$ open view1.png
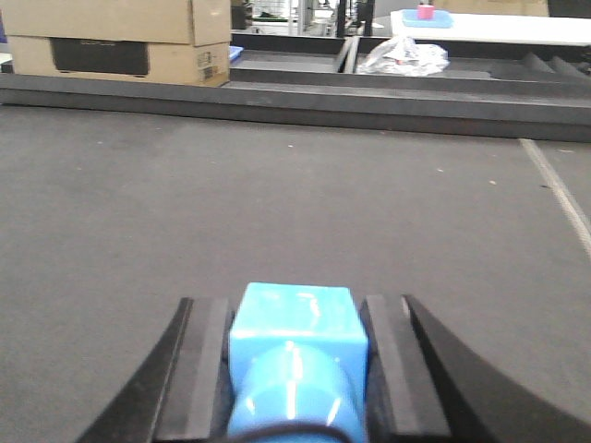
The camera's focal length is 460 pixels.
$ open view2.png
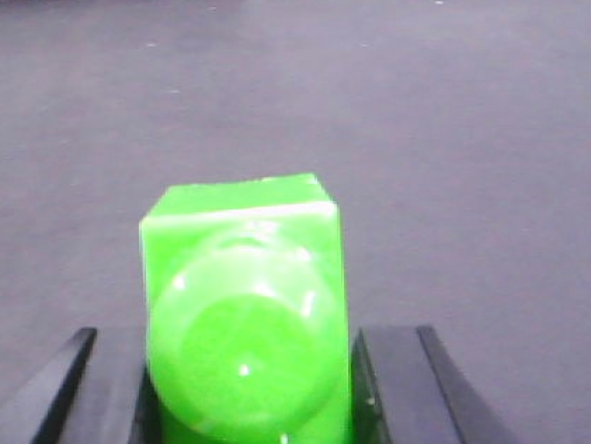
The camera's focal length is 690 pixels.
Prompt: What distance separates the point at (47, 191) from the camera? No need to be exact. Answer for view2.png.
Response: 646 millimeters

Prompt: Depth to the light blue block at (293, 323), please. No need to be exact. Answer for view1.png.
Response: 105 millimeters

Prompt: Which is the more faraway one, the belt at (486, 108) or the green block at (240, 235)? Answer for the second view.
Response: The belt

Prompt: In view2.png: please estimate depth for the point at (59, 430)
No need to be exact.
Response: 93 millimeters

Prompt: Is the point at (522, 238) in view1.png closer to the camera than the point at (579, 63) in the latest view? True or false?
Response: True

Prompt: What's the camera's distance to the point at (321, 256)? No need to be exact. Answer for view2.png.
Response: 112 millimeters

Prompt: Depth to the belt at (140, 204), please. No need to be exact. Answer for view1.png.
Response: 779 millimeters

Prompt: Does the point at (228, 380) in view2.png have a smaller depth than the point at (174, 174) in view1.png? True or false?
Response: True

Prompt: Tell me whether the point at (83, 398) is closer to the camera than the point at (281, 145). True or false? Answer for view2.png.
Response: True

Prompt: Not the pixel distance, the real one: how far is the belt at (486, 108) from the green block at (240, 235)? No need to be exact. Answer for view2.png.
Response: 714 millimeters

